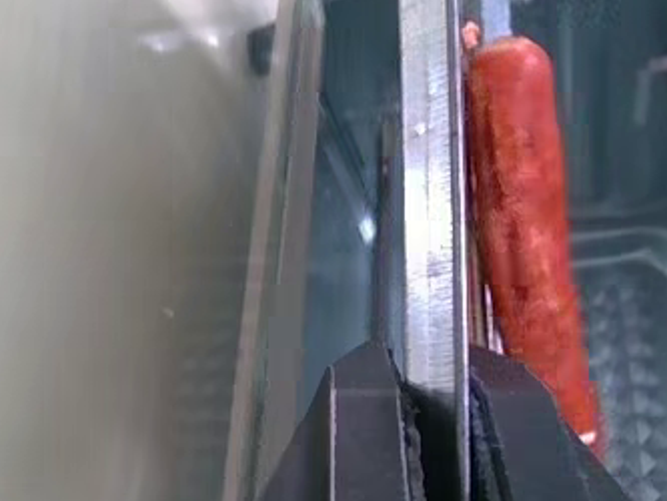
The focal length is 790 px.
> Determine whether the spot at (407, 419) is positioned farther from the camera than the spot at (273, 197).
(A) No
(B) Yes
(A) No
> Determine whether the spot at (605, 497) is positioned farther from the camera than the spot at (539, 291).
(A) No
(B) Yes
(A) No
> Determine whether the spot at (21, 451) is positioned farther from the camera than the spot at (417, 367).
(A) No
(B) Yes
(B) Yes
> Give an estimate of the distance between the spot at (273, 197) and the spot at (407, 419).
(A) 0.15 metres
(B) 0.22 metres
(A) 0.15 metres
